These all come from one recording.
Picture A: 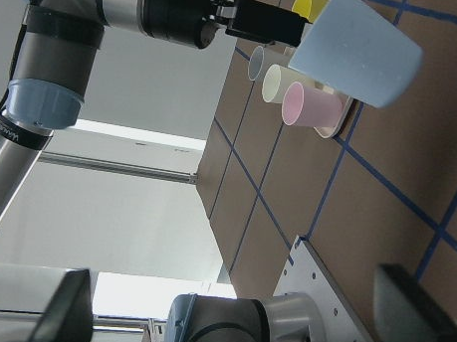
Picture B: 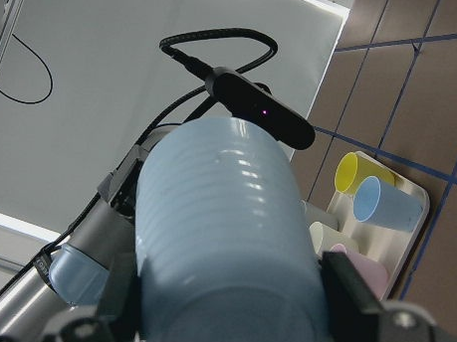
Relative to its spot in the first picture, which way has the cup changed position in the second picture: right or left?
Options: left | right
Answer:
right
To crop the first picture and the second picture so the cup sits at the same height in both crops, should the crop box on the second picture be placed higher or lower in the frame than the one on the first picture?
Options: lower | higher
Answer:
lower
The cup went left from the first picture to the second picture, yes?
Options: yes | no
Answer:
no
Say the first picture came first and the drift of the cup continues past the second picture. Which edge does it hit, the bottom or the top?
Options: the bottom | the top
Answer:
the bottom
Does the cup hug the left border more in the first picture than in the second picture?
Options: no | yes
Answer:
yes
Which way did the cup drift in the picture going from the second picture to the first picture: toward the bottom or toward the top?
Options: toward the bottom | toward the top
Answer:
toward the top
